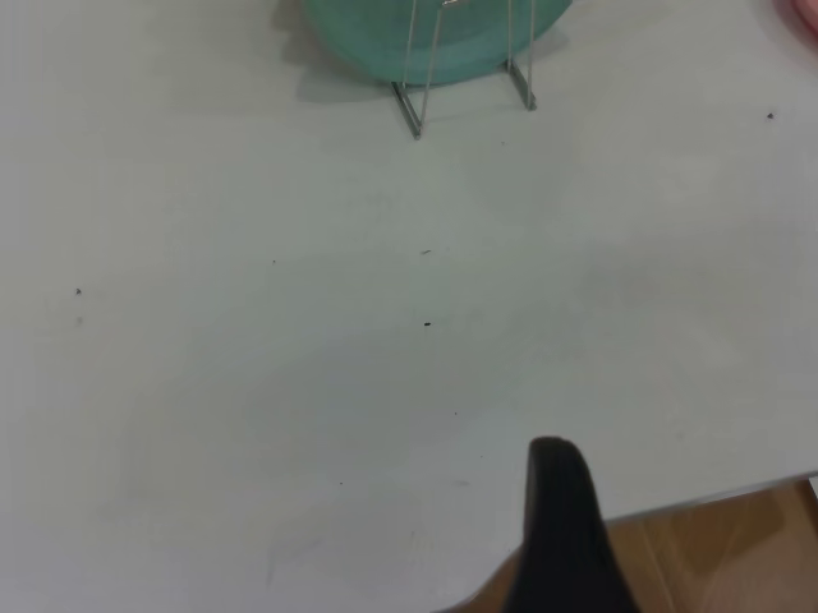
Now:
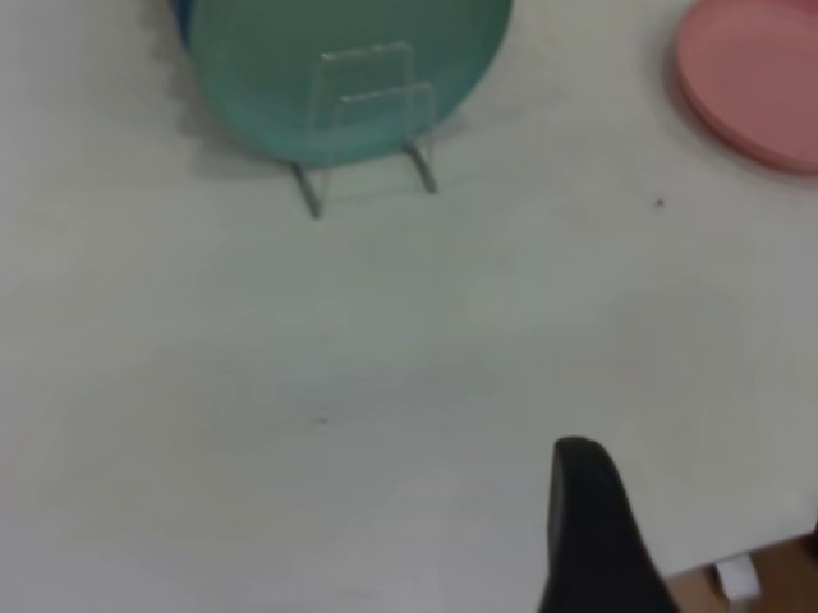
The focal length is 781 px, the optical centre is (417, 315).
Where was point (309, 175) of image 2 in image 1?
[410, 96]
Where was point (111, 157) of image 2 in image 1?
[222, 84]
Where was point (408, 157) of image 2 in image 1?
[508, 76]
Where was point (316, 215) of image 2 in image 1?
[415, 136]
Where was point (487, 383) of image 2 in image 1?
[589, 293]
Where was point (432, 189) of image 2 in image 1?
[531, 108]
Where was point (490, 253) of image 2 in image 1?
[591, 167]
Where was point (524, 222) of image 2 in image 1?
[627, 137]
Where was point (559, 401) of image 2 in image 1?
[664, 310]
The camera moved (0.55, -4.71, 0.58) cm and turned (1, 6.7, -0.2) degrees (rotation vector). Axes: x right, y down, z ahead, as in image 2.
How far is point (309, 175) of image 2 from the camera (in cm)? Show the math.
In image 1: (410, 96)
Lens distortion: small
Corrected for the turn = (410, 96) rotated by (-1, -6.7, 0.2) degrees = (319, 109)
Shift in y = 109 − 175 = -66 px
Pixels from centre = 109 − 315 = -206 px
Depth = (focal length × move down − pixels from centre × move ahead) ÷ shift = (781 × (-4.71) − (-206) × 0.58) ÷ (-66) = (-3678.51 − (-119.48)) ÷ (-66) = -3559.03 ÷ (-66) = 53.9 cm
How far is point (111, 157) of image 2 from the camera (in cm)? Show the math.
In image 1: (222, 84)
Lens distortion: small
Corrected for the turn = (222, 84) rotated by (-1, -6.7, 0.2) degrees = (124, 90)
Shift in y = 90 − 157 = -67 px
Pixels from centre = 90 − 315 = -225 px
Depth = (focal length × move down − pixels from centre × move ahead) ÷ shift = (781 × (-4.71) − (-225) × 0.58) ÷ (-67) = (-3678.51 − (-130.5)) ÷ (-67) = -3548.01 ÷ (-67) = 53.0 cm
